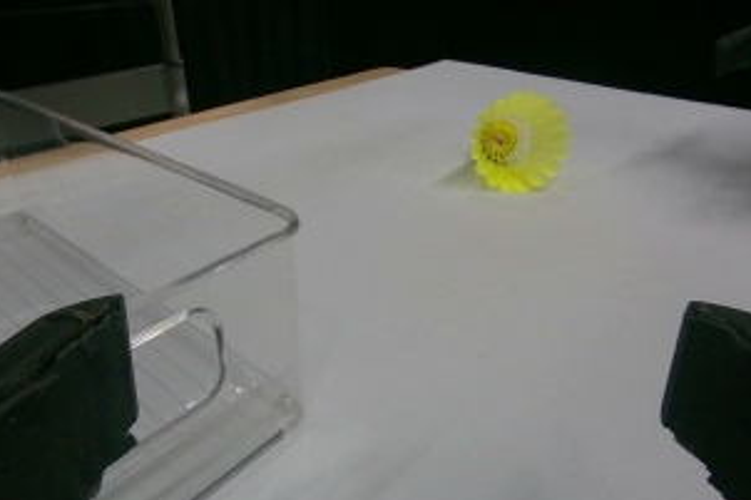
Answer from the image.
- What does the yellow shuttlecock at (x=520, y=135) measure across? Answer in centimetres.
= 6.3
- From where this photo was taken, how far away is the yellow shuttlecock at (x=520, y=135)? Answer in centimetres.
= 36.3
